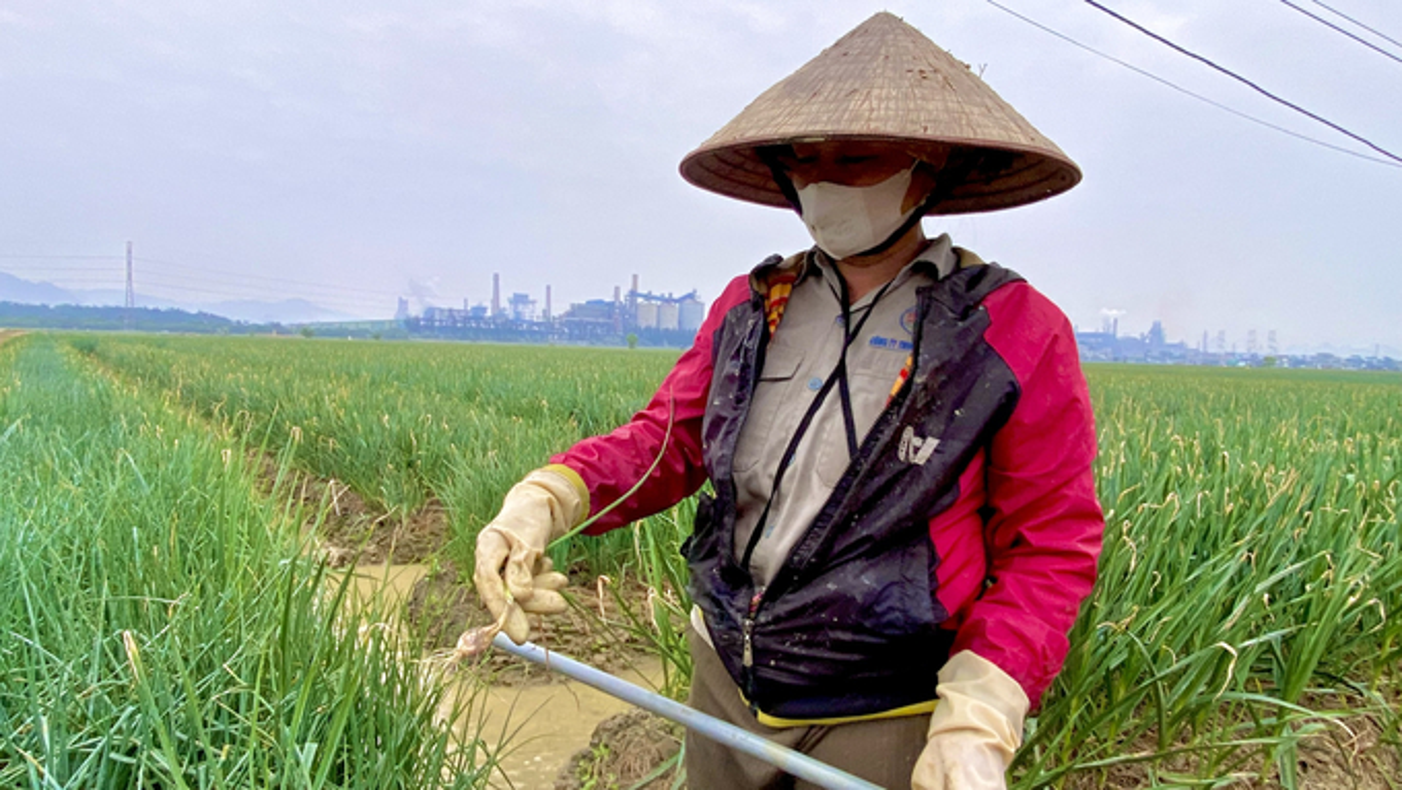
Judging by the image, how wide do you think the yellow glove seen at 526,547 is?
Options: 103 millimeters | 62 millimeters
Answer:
103 millimeters
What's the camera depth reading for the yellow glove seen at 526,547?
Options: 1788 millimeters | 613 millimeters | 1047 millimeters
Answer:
1047 millimeters
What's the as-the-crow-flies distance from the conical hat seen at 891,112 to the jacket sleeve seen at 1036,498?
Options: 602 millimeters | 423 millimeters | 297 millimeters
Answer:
423 millimeters
